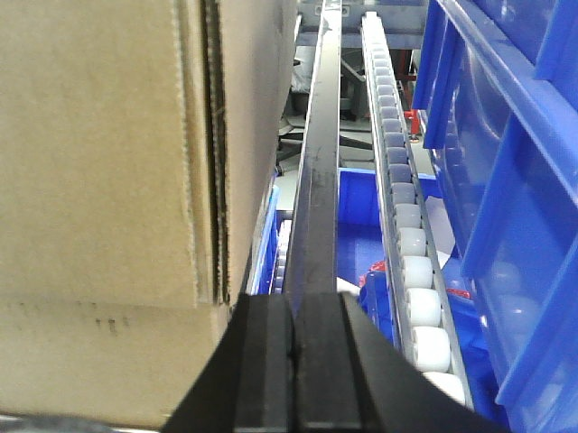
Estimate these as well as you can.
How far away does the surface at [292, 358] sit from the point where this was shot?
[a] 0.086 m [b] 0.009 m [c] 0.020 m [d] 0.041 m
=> [a]
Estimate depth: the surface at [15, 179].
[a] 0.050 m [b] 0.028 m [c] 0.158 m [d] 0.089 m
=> [c]
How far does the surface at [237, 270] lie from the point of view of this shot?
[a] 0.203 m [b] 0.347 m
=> [a]
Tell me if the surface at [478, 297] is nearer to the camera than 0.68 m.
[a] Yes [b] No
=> [a]
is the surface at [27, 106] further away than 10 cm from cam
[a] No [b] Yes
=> [b]
